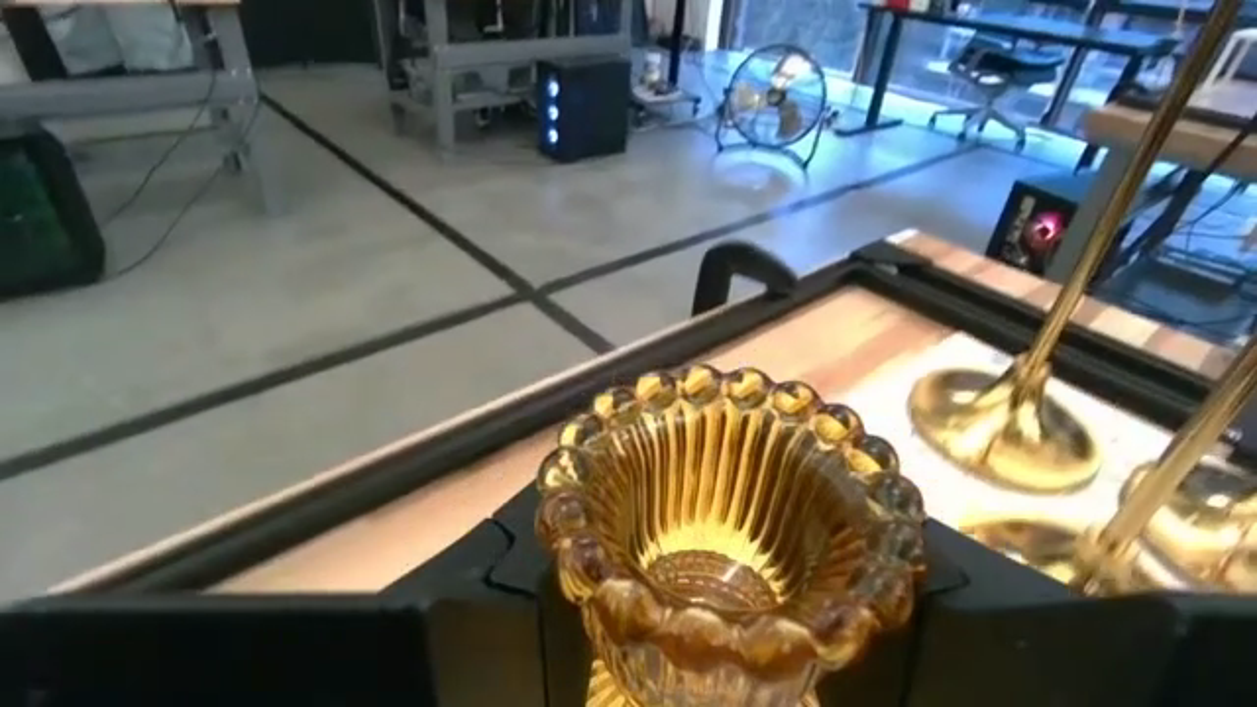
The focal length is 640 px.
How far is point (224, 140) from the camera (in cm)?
272.5
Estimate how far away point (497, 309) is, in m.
2.190
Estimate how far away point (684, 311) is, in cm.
228.6
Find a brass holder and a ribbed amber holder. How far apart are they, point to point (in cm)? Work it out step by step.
Brass holder: at (988, 419), depth ≈ 23.6 cm
Ribbed amber holder: at (731, 513), depth ≈ 8.9 cm
Offset across the image ≈ 11.9 cm
Depth offset = 23.6 − 8.9 = 14.7 cm
Total distance = √(offset across the image² + depth offset²) = √(11.9² + 14.7²) = 18.9 cm
